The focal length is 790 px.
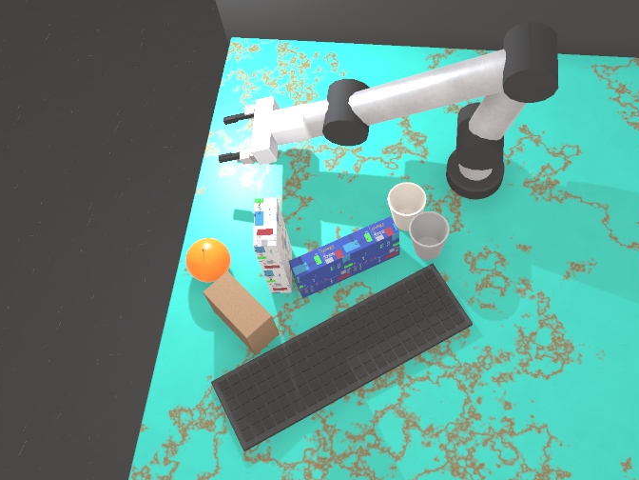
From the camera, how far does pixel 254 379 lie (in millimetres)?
1328

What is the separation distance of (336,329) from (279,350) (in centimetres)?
10.3

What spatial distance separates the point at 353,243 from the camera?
1.337m

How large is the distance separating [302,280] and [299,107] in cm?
30.8

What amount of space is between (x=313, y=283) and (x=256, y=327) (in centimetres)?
13.6

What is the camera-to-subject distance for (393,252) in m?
1.399

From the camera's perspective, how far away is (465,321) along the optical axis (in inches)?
52.61

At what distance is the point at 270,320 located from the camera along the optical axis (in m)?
1.304

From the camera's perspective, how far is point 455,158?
1456 mm

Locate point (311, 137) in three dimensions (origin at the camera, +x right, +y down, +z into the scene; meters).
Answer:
(-0.014, -0.182, 1.409)

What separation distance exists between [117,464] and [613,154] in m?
1.468

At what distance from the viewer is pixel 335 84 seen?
1.381 metres

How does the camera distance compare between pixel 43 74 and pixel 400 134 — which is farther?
pixel 43 74

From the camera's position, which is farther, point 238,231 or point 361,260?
point 238,231

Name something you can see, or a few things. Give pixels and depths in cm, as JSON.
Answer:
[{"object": "box", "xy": [272, 245], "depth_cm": 123.7}, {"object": "cup", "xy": [428, 234], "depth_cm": 142.0}]

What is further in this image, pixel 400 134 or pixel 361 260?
pixel 400 134

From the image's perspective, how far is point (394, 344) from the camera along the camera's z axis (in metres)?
1.328

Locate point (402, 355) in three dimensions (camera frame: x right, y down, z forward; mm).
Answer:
(139, 193, 1321)
